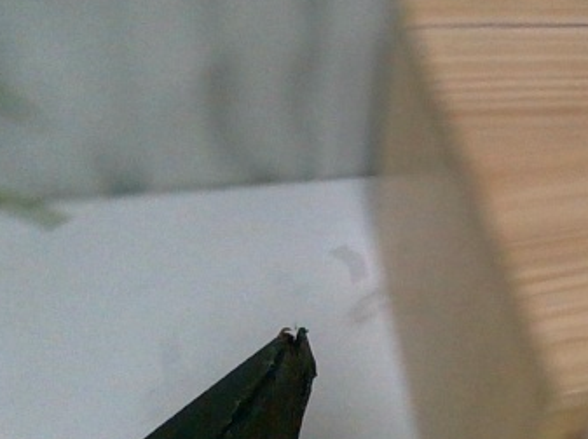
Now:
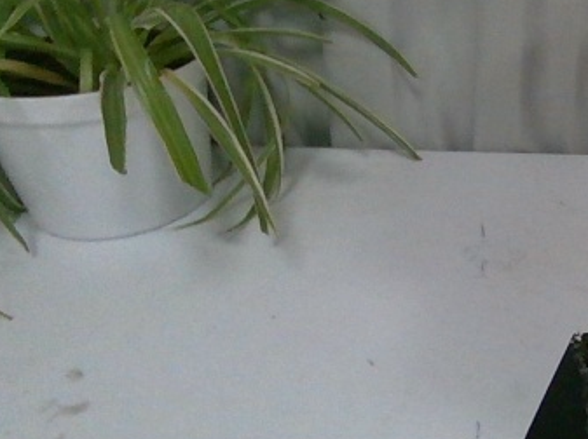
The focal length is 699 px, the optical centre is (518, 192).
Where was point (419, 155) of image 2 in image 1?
[60, 214]
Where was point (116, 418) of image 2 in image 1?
out of view
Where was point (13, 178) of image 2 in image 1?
out of view
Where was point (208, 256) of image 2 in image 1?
out of view
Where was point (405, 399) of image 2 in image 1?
out of view
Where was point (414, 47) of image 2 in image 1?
[17, 71]
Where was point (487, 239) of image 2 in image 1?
[176, 363]
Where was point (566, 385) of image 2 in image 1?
on the gripper
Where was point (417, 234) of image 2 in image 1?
[64, 372]
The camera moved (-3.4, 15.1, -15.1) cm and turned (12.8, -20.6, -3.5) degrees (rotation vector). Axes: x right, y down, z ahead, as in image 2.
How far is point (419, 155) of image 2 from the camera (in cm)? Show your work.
Same point in image 1: (60, 214)
Lens distortion: small
Without the rotation = (60, 214) rotated by (-12.8, 20.6, 3.5) degrees = (350, 343)
Shift in y = 343 − 155 = 188 px
Pixels from centre = 343 − 192 = 151 px
Depth = (focal length × move down − pixels from centre × move ahead) / shift = (699 × 15.1 − 151 × (-15.1)) / 188 = (10554.9 − (-2280.1)) / 188 = 12835 / 188 = 68.3 cm
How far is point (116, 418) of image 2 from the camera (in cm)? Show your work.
Same point in image 1: out of view, so can't triangulate
Depth ≈ 40.8 cm
